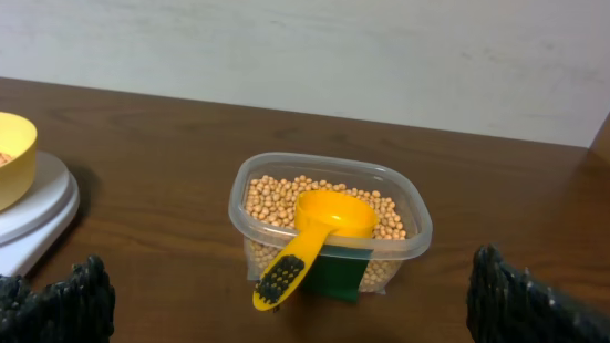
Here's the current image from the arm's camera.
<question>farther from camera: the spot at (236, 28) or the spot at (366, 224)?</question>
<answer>the spot at (236, 28)</answer>
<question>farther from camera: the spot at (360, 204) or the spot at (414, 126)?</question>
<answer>the spot at (414, 126)</answer>
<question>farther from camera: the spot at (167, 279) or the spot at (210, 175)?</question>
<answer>the spot at (210, 175)</answer>
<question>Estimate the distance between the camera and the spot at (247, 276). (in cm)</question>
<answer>31.2 cm</answer>
